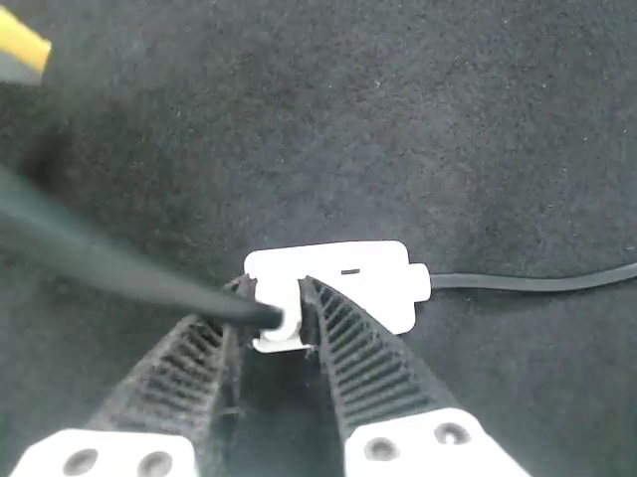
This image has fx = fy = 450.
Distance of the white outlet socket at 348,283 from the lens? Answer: 14.4 cm
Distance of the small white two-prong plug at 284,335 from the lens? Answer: 12.6 cm
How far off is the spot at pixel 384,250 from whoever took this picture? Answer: 15.0 cm
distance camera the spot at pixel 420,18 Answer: 17.1 cm
